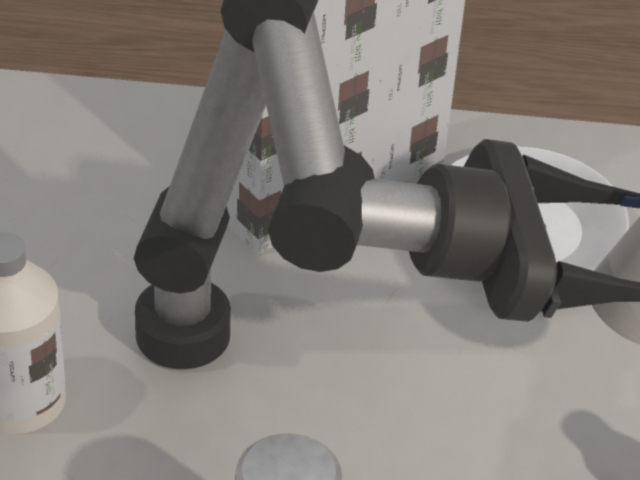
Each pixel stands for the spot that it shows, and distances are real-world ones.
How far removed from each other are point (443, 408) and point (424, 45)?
0.951ft

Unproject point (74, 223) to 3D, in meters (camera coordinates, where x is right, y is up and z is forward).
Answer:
(-0.198, 0.013, 1.395)

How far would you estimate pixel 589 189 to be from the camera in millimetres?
1149

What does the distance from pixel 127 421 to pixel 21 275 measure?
5.90 inches

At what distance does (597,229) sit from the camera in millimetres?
1407

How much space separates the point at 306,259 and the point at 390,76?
33.7cm

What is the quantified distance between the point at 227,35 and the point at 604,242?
0.43 meters

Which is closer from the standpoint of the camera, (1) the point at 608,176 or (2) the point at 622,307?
(2) the point at 622,307

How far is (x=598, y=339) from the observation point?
1.33 meters

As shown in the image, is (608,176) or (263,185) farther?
(608,176)

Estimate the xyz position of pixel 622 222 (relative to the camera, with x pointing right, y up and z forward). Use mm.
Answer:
(245, 14, 1400)

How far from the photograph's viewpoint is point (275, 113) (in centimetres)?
105.4

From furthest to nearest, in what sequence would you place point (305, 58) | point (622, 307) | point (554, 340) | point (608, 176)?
point (608, 176)
point (554, 340)
point (622, 307)
point (305, 58)

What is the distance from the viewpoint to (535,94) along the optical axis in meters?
2.92

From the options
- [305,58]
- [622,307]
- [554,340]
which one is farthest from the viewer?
[554,340]

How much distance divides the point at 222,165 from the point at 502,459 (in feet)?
0.97

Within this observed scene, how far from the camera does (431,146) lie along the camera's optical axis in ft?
4.75

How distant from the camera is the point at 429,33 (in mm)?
1353

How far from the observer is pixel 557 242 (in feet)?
4.60

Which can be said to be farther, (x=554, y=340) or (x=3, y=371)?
(x=554, y=340)

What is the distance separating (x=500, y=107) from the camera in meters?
2.89

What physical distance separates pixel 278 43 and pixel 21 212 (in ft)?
1.39

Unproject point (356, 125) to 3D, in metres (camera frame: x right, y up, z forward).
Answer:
(0.029, 0.090, 1.362)
